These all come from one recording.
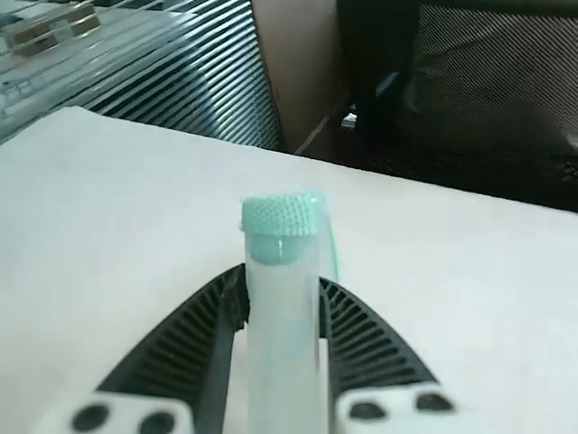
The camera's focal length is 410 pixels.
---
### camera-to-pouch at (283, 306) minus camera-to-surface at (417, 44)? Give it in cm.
-44.3

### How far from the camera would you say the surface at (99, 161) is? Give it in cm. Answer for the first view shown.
55.5

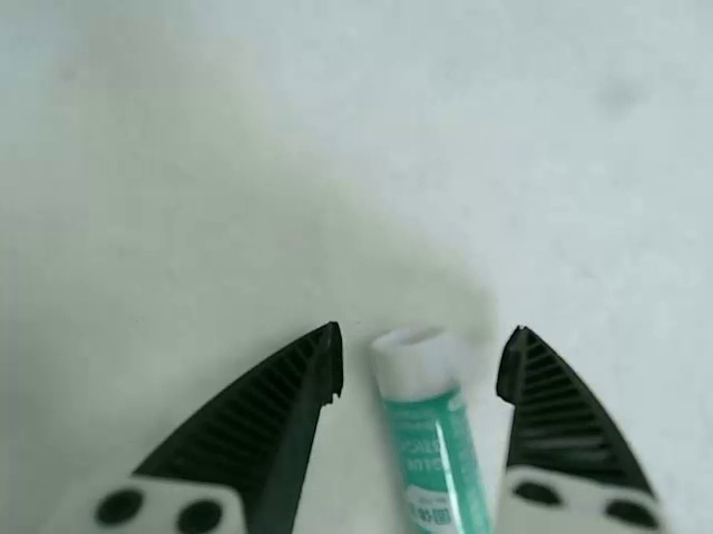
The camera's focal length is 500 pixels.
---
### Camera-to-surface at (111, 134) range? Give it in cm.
13.8

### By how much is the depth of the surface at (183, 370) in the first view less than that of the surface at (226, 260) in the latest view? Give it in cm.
5.6

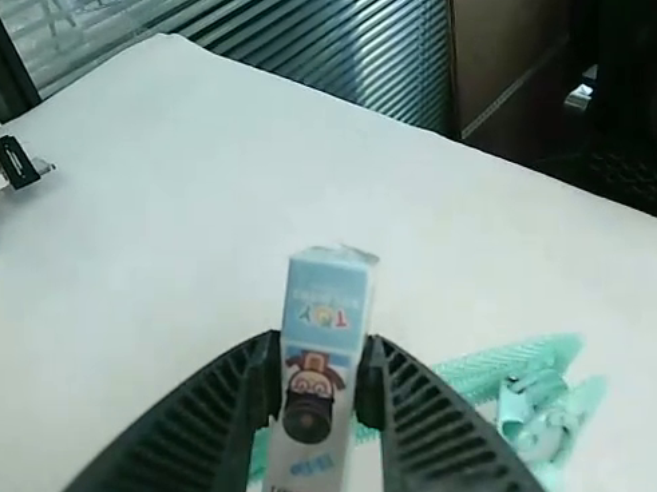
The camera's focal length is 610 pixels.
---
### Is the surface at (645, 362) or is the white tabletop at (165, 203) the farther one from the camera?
white tabletop at (165, 203)

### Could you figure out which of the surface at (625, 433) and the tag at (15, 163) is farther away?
tag at (15, 163)

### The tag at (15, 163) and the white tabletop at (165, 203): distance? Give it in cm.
11.3

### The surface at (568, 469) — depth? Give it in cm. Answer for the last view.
32.7

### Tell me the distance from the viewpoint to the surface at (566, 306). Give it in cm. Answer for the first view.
33.0

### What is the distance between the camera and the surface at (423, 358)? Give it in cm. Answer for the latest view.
37.9

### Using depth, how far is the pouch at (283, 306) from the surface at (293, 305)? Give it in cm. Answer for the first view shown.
0.4

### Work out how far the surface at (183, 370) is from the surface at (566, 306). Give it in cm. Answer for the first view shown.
34.9

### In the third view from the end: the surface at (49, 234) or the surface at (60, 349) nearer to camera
surface at (60, 349)

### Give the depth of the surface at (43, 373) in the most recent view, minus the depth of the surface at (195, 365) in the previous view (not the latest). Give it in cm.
25.0

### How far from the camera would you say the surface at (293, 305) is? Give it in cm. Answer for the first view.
13.1

